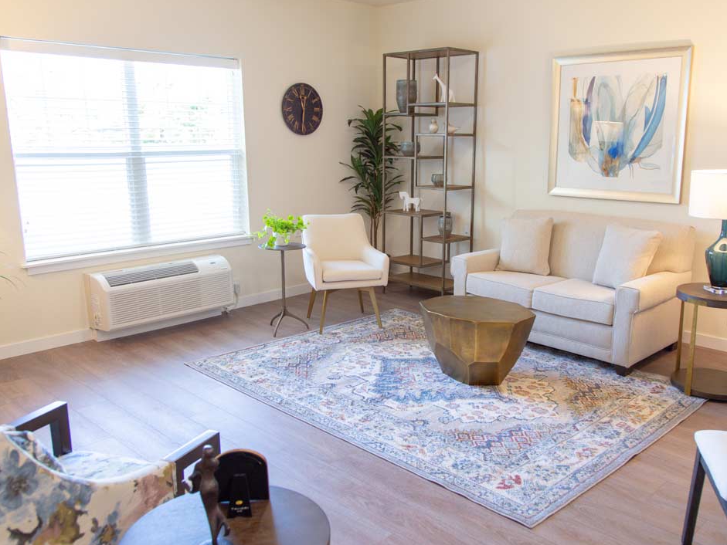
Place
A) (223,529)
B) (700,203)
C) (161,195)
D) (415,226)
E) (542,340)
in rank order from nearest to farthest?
(223,529), (700,203), (542,340), (161,195), (415,226)

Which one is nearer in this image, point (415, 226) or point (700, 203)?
point (700, 203)

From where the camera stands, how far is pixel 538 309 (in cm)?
428

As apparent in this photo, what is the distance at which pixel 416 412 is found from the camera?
3442 millimetres

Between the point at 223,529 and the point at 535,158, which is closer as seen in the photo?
the point at 223,529

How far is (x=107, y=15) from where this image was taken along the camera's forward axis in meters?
4.64

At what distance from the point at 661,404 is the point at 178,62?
4224 millimetres

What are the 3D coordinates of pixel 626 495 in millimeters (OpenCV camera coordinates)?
(1109, 942, 2626)

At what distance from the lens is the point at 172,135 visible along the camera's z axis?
5.19 metres

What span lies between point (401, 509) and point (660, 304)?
2.41 meters

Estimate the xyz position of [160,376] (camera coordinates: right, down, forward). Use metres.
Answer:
(-1.27, 0.65, 4.09)

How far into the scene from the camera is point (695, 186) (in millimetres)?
3538

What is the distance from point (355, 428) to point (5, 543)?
195 cm

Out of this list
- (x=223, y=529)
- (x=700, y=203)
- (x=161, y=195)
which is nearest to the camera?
(x=223, y=529)

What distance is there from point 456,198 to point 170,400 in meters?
3.30

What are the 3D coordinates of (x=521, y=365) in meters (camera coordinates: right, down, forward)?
(1.04, 0.61, 4.14)

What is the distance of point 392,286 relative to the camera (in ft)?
20.9

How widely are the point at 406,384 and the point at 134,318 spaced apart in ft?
7.17

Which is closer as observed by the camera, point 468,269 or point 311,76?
point 468,269

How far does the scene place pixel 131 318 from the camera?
4784mm

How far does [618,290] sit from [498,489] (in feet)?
5.62

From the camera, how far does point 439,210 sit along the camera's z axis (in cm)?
602

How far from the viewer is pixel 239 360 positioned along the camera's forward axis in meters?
4.35
